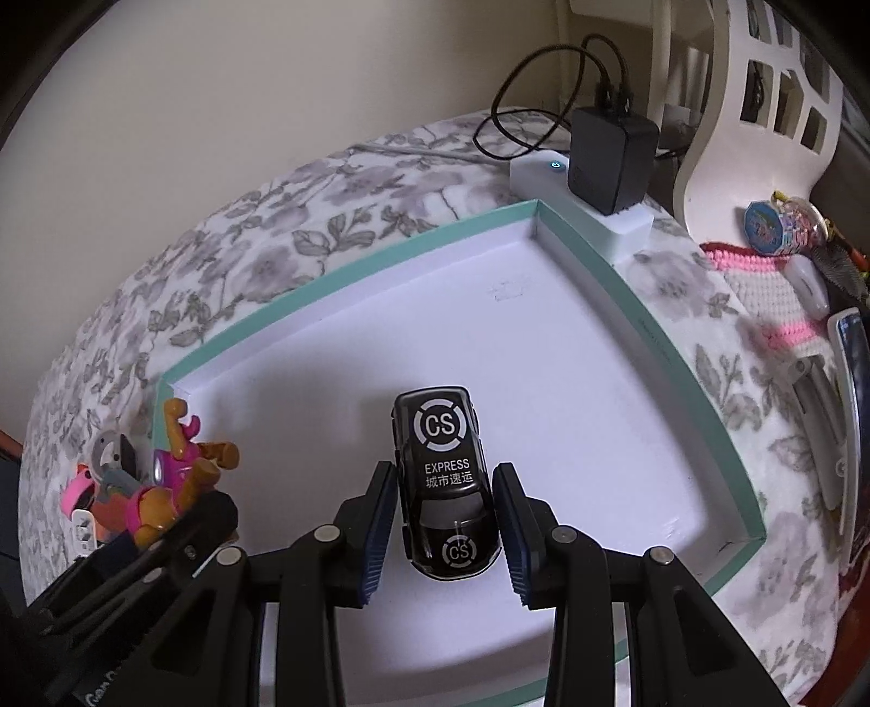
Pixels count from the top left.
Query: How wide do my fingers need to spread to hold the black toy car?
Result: 1.1 inches.
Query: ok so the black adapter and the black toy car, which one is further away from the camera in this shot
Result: The black adapter.
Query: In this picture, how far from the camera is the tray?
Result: 7.4 inches.
